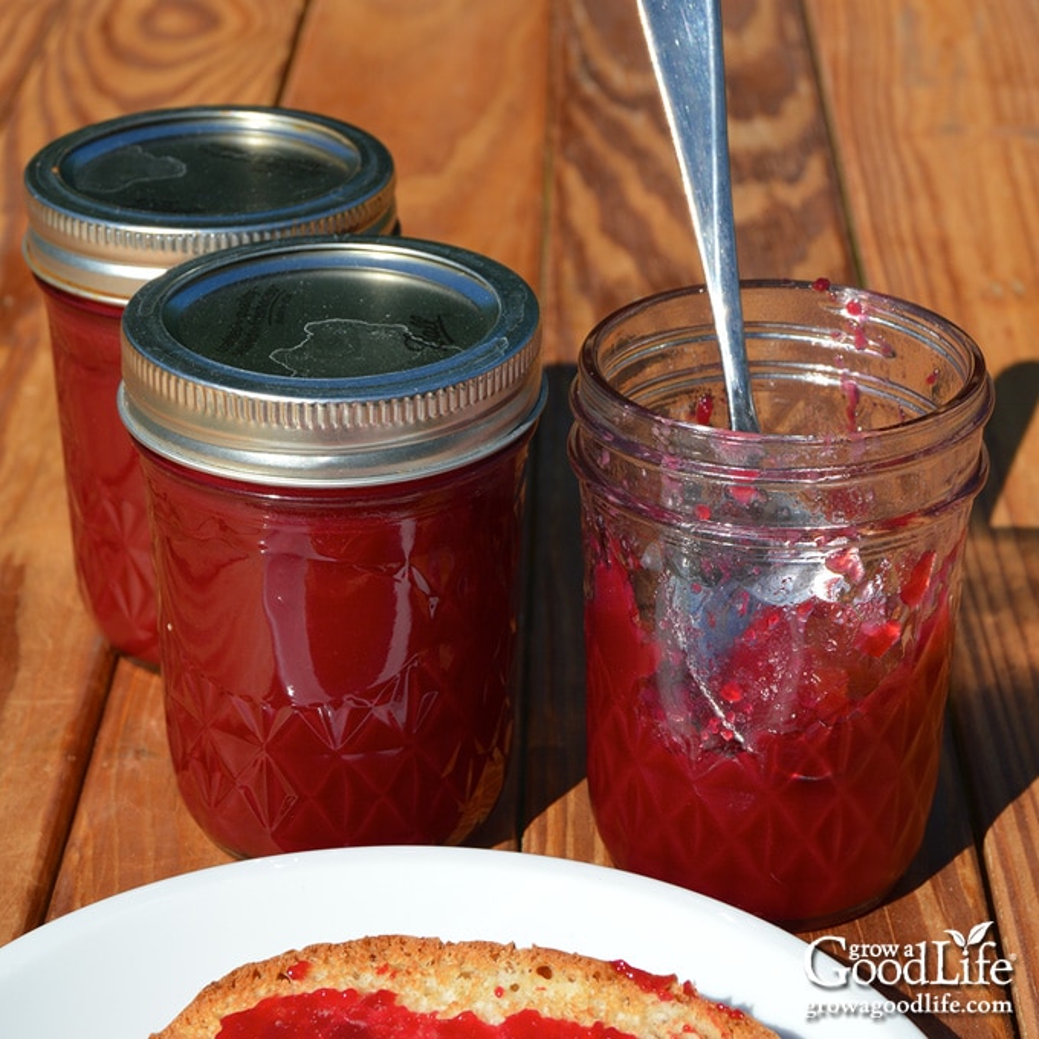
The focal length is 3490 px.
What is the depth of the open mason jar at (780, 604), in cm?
60.8
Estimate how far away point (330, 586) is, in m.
0.613
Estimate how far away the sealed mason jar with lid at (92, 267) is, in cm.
67.4
